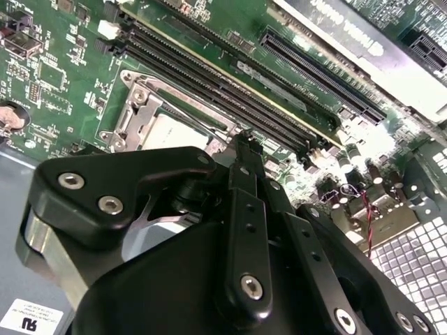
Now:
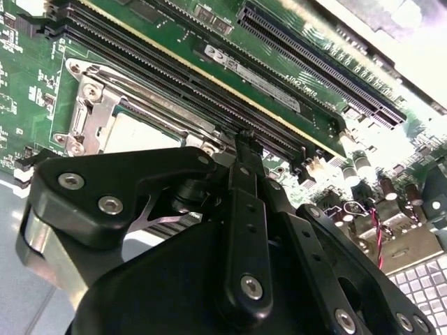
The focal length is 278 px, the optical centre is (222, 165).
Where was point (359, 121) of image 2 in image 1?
[351, 119]
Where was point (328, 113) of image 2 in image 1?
[327, 113]
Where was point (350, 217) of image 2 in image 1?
[345, 200]
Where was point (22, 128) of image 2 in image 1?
[72, 126]
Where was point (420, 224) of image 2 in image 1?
[401, 203]
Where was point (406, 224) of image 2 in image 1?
[390, 204]
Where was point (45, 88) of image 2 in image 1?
[99, 93]
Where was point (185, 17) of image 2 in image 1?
[220, 39]
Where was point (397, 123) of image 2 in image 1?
[380, 120]
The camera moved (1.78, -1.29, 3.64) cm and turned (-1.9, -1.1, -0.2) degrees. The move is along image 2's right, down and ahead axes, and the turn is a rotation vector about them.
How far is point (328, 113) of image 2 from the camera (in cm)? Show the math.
In image 1: (327, 113)
Lens distortion: small
Corrected for the turn = (327, 113) rotated by (1.9, 1.1, 0.2) degrees = (334, 103)
Shift in y = 103 - 113 = -10 px
Pixels from centre = 103 - 165 = -62 px
Depth = (focal length × move down - pixels from centre × move ahead) / shift = (278 × (-1.29) - (-62) × 3.64) / (-10) = (-358.62 - (-225.68)) / (-10) = -132.94 / (-10) = 13.3 cm
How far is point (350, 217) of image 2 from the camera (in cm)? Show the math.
In image 1: (345, 200)
Lens distortion: small
Corrected for the turn = (345, 200) rotated by (1.9, 1.1, 0.2) degrees = (351, 191)
Shift in y = 191 - 217 = -26 px
Pixels from centre = 191 - 165 = 26 px
Depth = (focal length × move down - pixels from centre × move ahead) / shift = (278 × (-1.29) - 26 × 3.64) / (-26) = (-358.62 - 94.64) / (-26) = -453.26 / (-26) = 17.4 cm
